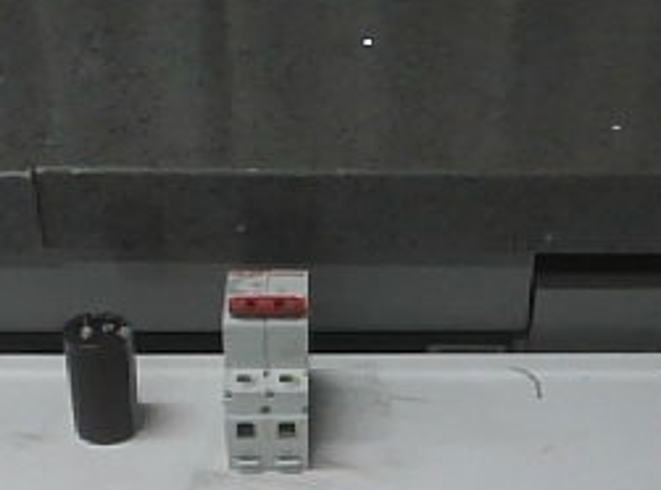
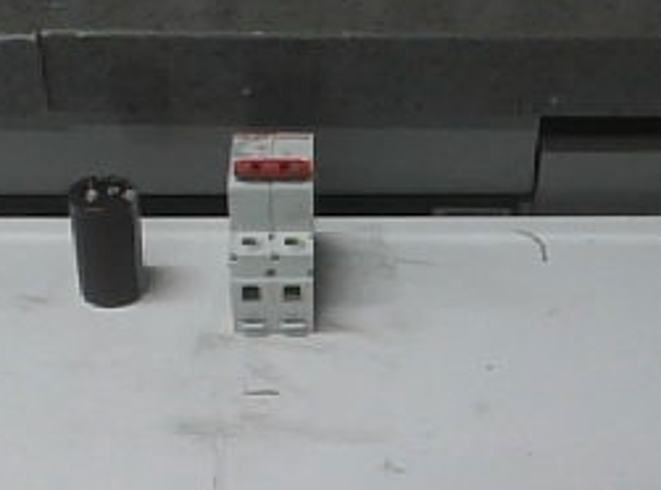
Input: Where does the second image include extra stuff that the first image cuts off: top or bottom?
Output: bottom
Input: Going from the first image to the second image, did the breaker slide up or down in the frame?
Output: up
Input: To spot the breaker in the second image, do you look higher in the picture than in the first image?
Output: yes
